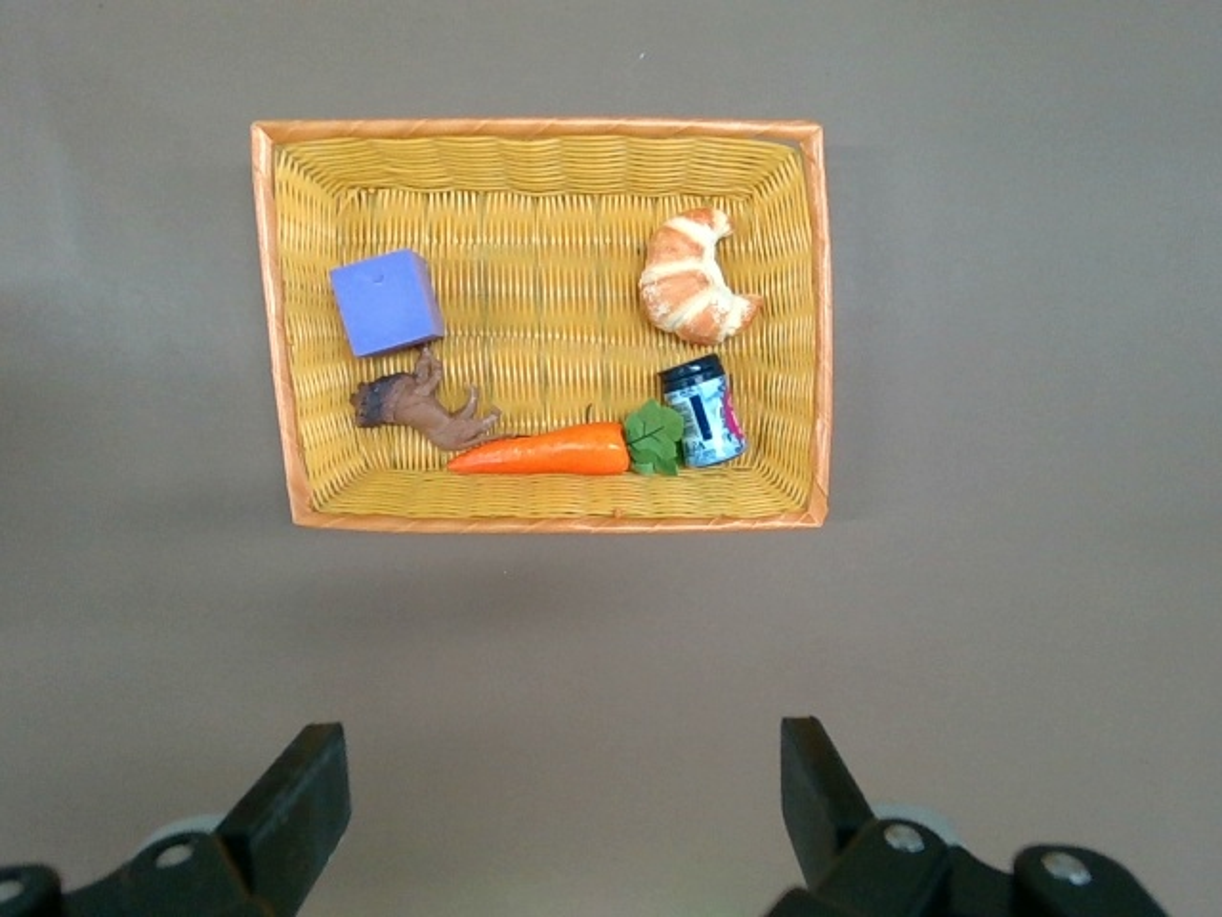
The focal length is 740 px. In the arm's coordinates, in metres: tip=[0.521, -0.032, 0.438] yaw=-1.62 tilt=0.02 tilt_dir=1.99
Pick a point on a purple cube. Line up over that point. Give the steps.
Purple cube: pixel (384, 295)
Where the gripper would land: (606, 473)
Error right in the picture ≈ -0.151 m
Error up in the picture ≈ 0.131 m
Picture right, in the arm's axes = (cos(yaw), sin(yaw)) = (cos(-1.62), sin(-1.62)) = (-0.049, -0.999)
Picture up, in the arm's axes = (-sin(yaw), cos(yaw)) = (0.999, -0.049)
Move = error right * picture right + error up * picture up = -0.151 * (-0.049, -0.999) + 0.131 * (0.999, -0.049) = (0.138, 0.144) m
Goal = tip + move = (0.521, -0.032) + (0.138, 0.144) = (0.659, 0.112) m
Length of the move = sqrt(0.138^2 + 0.144^2) = 0.199 m
Lined up before moving (within 0.02 m)? 0.199 >= 0.02, so no
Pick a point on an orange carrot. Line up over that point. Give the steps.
Orange carrot: pixel (587, 447)
Where the gripper would land: (606, 473)
Error right in the picture ≈ -0.014 m
Error up in the picture ≈ 0.020 m
Picture right, in the arm's axes = (cos(yaw), sin(yaw)) = (cos(-1.62), sin(-1.62)) = (-0.049, -0.999)
Picture up, in the arm's axes = (-sin(yaw), cos(yaw)) = (0.999, -0.049)
Move = error right * picture right + error up * picture up = -0.014 * (-0.049, -0.999) + 0.020 * (0.999, -0.049) = (0.021, 0.013) m
Goal = tip + move = (0.521, -0.032) + (0.021, 0.013) = (0.542, -0.019) m
Length of the move = sqrt(0.021^2 + 0.013^2) = 0.025 m
Lined up before moving (within 0.02 m)? 0.025 >= 0.02, so no
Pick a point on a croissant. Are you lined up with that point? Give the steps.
Croissant: pixel (690, 300)
Where the gripper would land: (606, 473)
Error right in the picture ≈ 0.062 m
Error up in the picture ≈ 0.127 m
Picture right, in the arm's axes = (cos(yaw), sin(yaw)) = (cos(-1.62), sin(-1.62)) = (-0.049, -0.999)
Picture up, in the arm's axes = (-sin(yaw), cos(yaw)) = (0.999, -0.049)
Move = error right * picture right + error up * picture up = 0.062 * (-0.049, -0.999) + 0.127 * (0.999, -0.049) = (0.124, -0.068) m
Goal = tip + move = (0.521, -0.032) + (0.124, -0.068) = (0.645, -0.100) m
Length of the move = sqrt(0.124^2 + (-0.068)^2) = 0.141 m
Lined up (within 0.02 m)? 0.141 >= 0.02, so no
